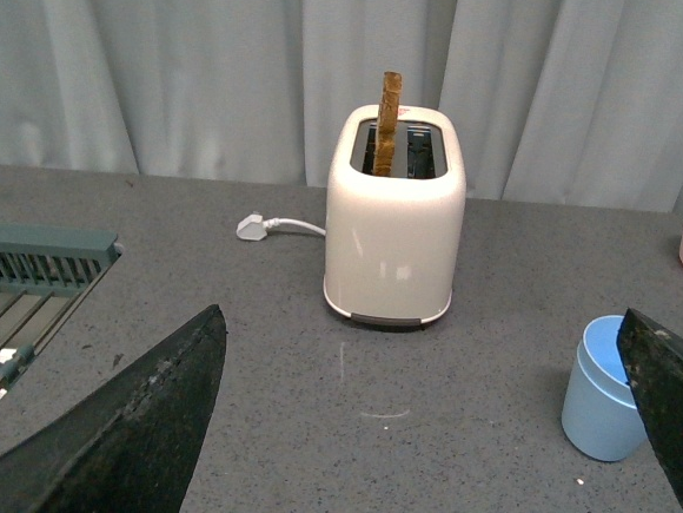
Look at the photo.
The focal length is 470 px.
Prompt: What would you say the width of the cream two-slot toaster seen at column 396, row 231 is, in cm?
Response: 12.5 centimeters or so.

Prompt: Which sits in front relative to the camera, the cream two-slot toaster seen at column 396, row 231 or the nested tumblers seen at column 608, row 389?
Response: The nested tumblers, it seems.

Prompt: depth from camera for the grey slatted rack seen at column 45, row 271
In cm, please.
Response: 60.8 centimeters.

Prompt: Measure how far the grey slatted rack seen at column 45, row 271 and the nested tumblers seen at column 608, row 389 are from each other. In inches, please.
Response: roughly 26.0 inches

